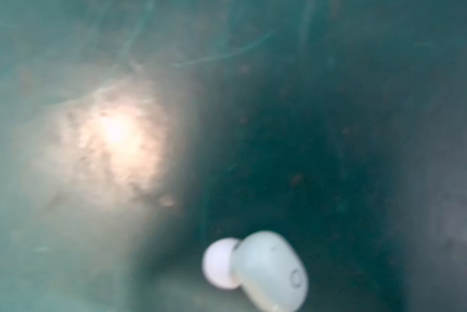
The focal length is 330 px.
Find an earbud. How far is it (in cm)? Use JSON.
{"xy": [257, 263], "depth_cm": 9.1}
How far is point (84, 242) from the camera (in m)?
0.102
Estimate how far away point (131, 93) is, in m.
0.084
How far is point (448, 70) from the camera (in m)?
0.075
